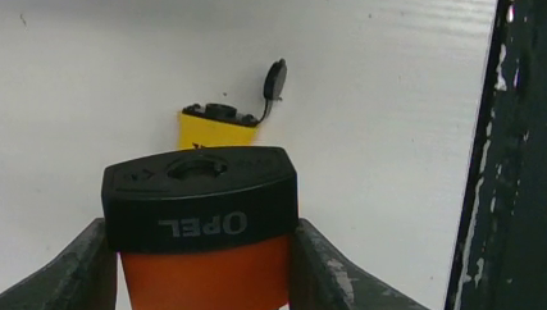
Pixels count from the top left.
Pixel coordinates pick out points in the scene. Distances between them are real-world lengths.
**Please give distance of pixel 405,0 from pixel 308,63.**
2.5 inches

**Less than 10 inches between the lens and pixel 245,285?**
Yes

**In this photo, does pixel 209,288 lie less than 2 inches from the point the shot was taken from?**
No

**Out of pixel 91,281 and pixel 308,63, which one is the farther away?**
Pixel 308,63

**Work out how far pixel 235,304 is from the camera's viewpoint.**
5.2 inches

**Pixel 235,304 is how far from pixel 245,285?**
0.2 inches

**Camera distance of pixel 74,132?**
14.9 inches

